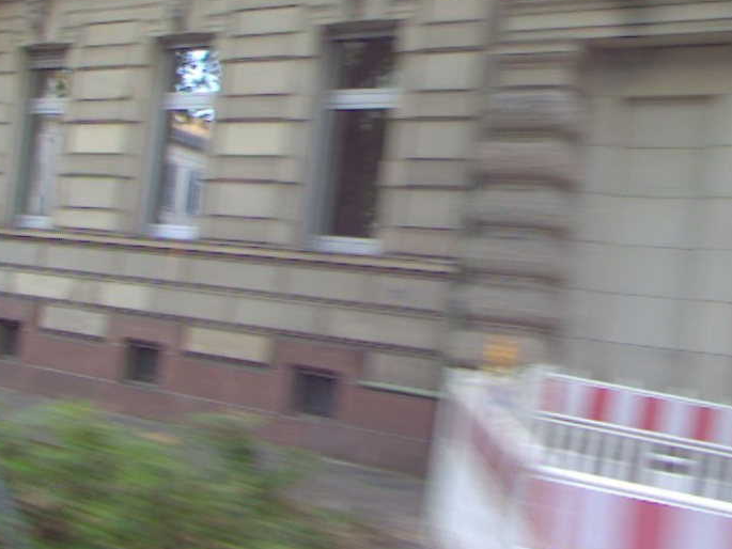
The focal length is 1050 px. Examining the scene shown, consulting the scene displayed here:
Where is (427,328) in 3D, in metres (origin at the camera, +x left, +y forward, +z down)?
(-0.57, 9.45, 0.47)

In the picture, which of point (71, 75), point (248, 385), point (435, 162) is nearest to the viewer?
point (435, 162)

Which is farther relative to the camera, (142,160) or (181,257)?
(142,160)

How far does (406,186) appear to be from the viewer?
984 centimetres

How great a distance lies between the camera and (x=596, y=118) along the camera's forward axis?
29.2ft

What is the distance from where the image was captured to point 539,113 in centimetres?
881

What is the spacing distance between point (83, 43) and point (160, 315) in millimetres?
3507

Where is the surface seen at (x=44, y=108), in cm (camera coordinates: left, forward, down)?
(393, 1391, -197)

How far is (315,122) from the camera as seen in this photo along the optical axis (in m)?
10.8

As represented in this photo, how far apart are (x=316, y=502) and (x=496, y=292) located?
2430 millimetres

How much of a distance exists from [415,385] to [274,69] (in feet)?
11.9

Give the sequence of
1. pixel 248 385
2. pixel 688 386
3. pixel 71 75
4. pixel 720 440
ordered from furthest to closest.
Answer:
1. pixel 71 75
2. pixel 248 385
3. pixel 688 386
4. pixel 720 440

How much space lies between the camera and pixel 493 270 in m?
8.97

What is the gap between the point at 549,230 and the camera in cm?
875

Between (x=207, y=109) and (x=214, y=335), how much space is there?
95.2 inches

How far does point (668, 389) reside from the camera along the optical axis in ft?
27.1

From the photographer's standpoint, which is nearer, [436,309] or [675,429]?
[675,429]

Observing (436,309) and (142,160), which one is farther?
(142,160)

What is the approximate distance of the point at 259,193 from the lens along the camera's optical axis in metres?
11.0

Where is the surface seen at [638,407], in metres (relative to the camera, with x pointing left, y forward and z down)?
(-2.08, 7.81, 0.97)

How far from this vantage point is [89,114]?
1289 cm

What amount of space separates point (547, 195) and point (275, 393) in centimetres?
348

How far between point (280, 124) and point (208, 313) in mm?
2023
